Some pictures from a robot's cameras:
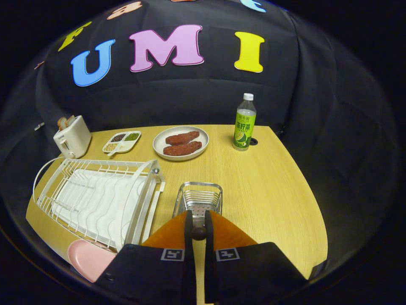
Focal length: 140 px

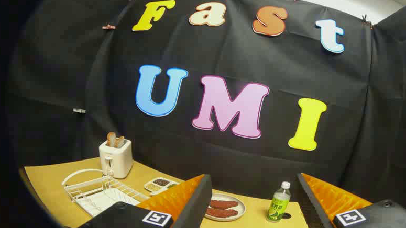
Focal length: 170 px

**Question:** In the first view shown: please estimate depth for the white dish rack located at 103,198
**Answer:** around 27.6 cm

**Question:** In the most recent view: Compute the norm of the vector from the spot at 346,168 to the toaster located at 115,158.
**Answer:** around 119.8 cm

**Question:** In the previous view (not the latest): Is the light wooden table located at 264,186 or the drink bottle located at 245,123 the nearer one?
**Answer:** the light wooden table

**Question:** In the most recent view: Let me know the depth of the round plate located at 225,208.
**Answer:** around 57.3 cm

